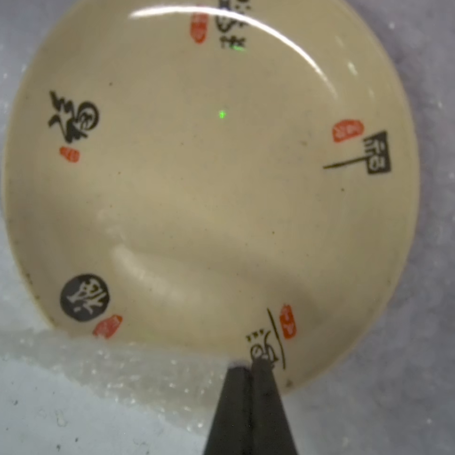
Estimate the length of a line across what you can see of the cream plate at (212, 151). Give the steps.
True size ≈ 15.5 cm
Opposite edges: (15, 104), (416, 210)
Apparent size = √((416 − 15)² + (210 − 104)²) = 415 px
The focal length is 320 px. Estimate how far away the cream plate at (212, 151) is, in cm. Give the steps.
Distance = focal length × true size ÷ apparent size = 320 × 15.5 ÷ 415 = 12.0 cm
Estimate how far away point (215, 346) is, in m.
0.127
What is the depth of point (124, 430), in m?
0.141
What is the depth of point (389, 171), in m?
0.111
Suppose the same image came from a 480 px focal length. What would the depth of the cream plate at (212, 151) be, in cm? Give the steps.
Distance = focal length × true size ÷ apparent size = 480 × 15.5 ÷ 415 = 17.9 cm
